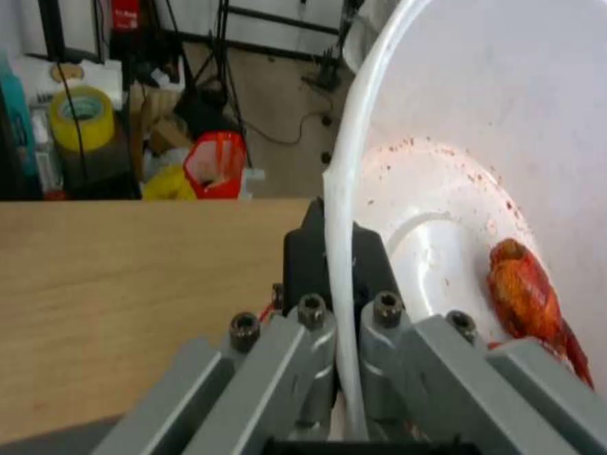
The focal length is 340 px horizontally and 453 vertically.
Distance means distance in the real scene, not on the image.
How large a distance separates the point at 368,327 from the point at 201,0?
2.82 m

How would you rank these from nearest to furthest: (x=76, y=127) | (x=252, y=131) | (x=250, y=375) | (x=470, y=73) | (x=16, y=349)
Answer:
1. (x=250, y=375)
2. (x=470, y=73)
3. (x=16, y=349)
4. (x=76, y=127)
5. (x=252, y=131)

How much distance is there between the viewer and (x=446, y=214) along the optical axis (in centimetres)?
19.9

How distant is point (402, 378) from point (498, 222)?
15.1cm

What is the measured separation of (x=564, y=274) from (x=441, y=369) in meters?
0.18

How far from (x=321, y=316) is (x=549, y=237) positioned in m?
0.19

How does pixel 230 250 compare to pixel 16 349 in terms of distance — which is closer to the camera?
pixel 16 349

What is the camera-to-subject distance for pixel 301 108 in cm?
246.9

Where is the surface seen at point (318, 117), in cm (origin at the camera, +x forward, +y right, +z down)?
(247.8, 11.1, -62.2)

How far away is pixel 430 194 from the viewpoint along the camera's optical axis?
199 millimetres

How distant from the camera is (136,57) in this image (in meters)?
1.79

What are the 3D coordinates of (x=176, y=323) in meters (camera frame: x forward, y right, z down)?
(0.445, -0.170, 0.097)

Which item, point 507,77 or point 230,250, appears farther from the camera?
point 230,250

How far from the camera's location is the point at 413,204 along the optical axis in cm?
19.5

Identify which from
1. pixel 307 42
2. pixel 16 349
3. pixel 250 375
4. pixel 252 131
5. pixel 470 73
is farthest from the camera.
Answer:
pixel 307 42

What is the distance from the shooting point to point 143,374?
15.61 inches

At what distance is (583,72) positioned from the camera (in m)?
0.18

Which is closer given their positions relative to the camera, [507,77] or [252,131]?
[507,77]

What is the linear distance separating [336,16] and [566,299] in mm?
3078

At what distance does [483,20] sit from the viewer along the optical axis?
172 mm

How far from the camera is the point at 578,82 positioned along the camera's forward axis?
18.5 cm

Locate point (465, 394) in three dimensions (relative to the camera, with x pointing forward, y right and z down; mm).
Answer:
(73, 35, 27)

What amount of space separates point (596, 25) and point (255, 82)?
8.117 ft
